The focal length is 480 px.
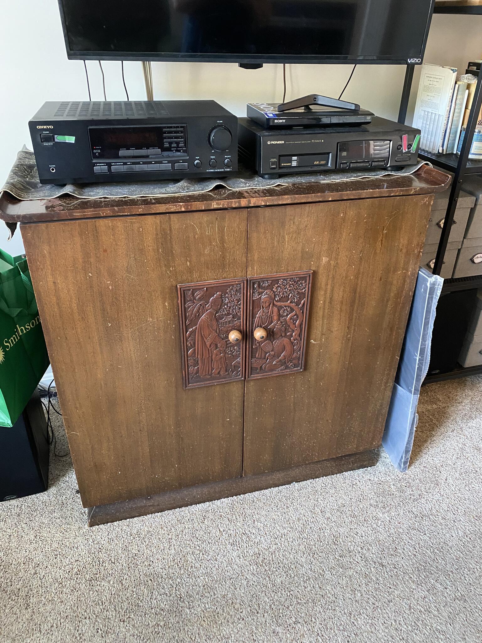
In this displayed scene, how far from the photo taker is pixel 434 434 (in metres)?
1.65

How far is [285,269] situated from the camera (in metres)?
1.12

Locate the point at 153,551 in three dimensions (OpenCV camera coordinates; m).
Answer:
(-0.23, 0.61, 1.26)

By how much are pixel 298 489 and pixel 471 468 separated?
0.57m

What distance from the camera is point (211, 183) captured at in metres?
1.06

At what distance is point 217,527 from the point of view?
4.37 feet

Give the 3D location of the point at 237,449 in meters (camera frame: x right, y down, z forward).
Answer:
(-0.01, 0.36, 1.34)

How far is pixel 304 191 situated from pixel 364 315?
38cm

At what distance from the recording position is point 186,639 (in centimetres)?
108

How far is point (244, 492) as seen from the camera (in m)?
1.42

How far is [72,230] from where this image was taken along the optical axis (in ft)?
3.13

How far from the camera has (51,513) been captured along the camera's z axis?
1.37 meters

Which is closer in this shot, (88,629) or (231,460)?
(88,629)

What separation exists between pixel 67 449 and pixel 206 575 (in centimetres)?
65

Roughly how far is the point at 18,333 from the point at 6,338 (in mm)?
48

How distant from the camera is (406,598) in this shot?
1.17 meters

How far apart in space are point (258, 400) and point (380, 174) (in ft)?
2.13

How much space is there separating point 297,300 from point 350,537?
2.22 ft

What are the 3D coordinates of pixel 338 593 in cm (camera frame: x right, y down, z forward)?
(24, 67, 117)

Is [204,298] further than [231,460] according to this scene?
No

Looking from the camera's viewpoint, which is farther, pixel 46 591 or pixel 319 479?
pixel 319 479
